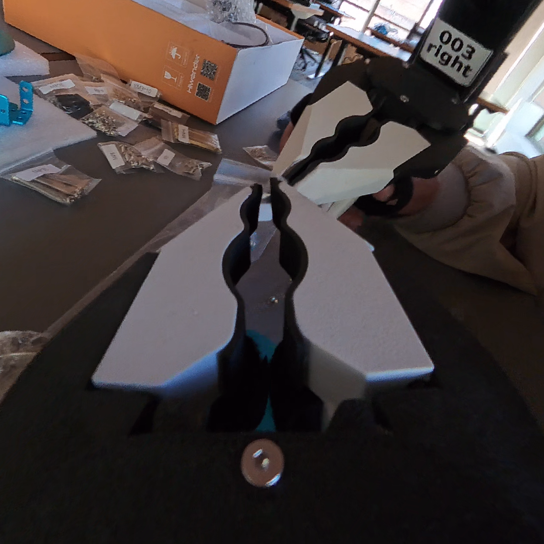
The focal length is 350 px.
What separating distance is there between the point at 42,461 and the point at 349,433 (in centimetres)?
4.7

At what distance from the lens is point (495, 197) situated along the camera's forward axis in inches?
12.63

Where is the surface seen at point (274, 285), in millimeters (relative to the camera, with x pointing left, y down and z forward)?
(-2, 7, 249)

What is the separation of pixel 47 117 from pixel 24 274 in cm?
17.0

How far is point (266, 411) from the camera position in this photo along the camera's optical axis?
185 millimetres

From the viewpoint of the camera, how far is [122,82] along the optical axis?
377 millimetres

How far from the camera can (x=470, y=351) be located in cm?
7.3

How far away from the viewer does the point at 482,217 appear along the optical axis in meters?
0.324

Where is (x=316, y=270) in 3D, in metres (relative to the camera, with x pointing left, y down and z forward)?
(-0.012, -0.001, 0.091)

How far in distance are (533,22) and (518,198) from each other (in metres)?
6.054

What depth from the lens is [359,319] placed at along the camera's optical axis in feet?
0.258

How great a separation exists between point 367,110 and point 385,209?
7.7 centimetres

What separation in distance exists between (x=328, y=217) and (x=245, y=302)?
131mm

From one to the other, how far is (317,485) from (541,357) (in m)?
0.343

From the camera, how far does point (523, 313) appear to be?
35.1cm

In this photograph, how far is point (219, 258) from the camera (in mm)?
93

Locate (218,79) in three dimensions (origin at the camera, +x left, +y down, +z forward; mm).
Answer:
(57, -208, 349)

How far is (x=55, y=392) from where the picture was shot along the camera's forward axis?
0.217 feet
